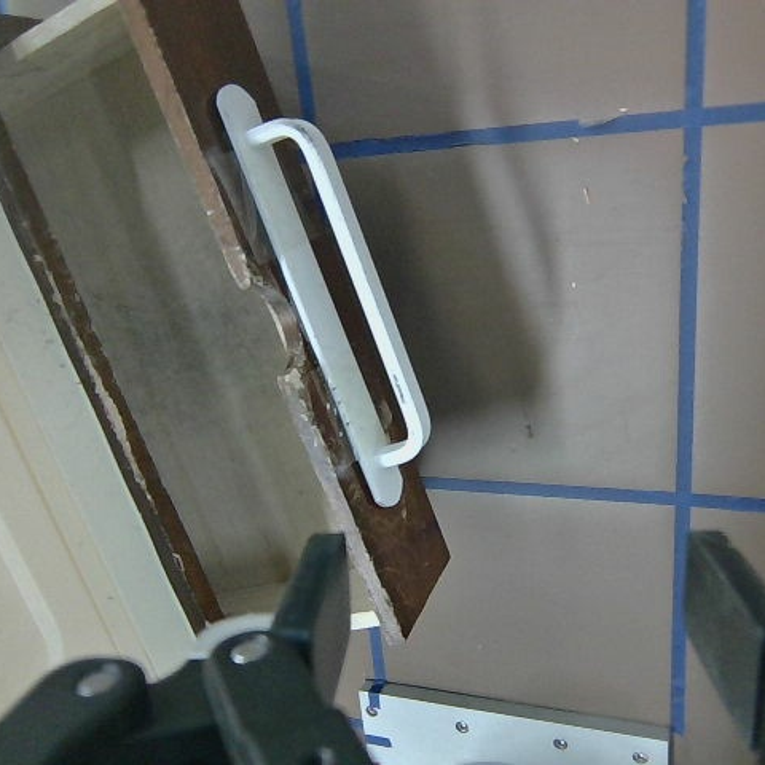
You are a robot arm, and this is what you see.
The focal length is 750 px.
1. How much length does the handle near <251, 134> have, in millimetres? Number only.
164
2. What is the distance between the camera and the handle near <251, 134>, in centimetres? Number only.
31.9
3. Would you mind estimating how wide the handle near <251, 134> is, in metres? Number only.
0.039
